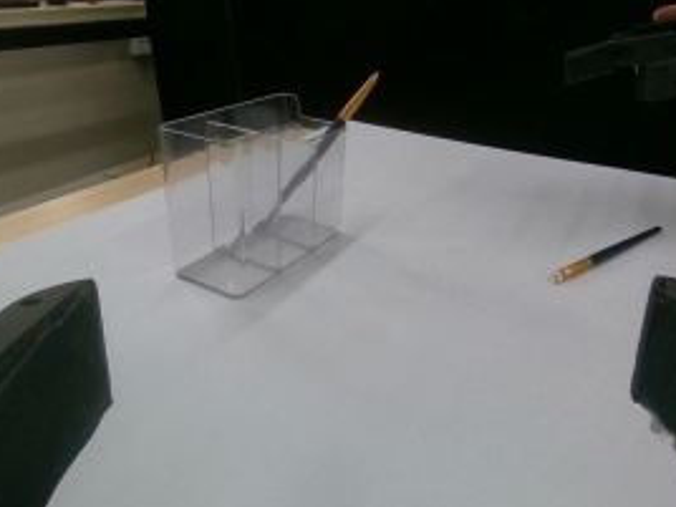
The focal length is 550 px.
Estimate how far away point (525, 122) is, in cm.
97.9
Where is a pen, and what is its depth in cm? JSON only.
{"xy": [566, 273], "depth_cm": 37.4}
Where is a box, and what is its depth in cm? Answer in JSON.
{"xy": [253, 157], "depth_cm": 31.2}
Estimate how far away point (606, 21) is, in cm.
83.7
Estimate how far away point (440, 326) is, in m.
0.32
